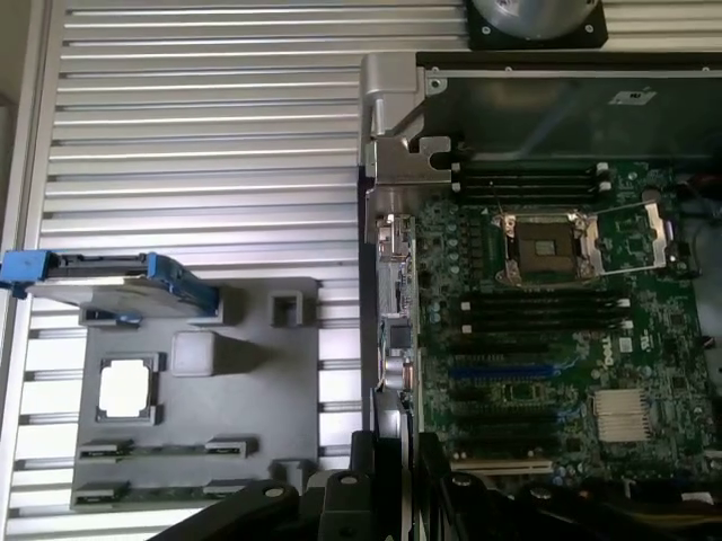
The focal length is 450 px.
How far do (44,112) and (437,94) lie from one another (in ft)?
1.40

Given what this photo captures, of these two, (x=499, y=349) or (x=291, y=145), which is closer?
(x=499, y=349)

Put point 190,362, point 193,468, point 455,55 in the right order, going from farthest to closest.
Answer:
point 193,468 → point 455,55 → point 190,362

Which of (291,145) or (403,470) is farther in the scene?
(291,145)

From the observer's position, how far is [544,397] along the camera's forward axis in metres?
0.41

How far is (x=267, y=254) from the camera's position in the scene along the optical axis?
1.464 ft

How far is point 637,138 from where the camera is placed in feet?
1.35

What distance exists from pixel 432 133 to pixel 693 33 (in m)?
0.37

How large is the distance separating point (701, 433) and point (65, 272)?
534mm

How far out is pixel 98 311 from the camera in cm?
38.6

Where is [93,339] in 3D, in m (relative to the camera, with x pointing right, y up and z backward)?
(-0.252, -0.061, -0.416)

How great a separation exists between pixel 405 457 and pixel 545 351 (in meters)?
0.34

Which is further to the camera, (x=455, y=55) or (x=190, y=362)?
(x=455, y=55)

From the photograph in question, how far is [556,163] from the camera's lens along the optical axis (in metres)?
0.45

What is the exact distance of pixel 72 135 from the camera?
1.531ft

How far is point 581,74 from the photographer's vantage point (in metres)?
0.32

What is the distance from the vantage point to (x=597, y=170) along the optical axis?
1.429ft

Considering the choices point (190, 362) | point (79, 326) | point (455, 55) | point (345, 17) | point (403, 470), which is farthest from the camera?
point (345, 17)

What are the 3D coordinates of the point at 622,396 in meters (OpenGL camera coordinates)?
(0.238, -0.109, -0.400)

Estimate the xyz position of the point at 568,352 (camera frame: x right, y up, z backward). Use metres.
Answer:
(0.195, -0.072, -0.414)

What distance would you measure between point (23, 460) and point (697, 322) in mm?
645

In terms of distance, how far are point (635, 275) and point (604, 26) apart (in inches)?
11.76

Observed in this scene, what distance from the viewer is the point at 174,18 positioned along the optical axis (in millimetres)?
501
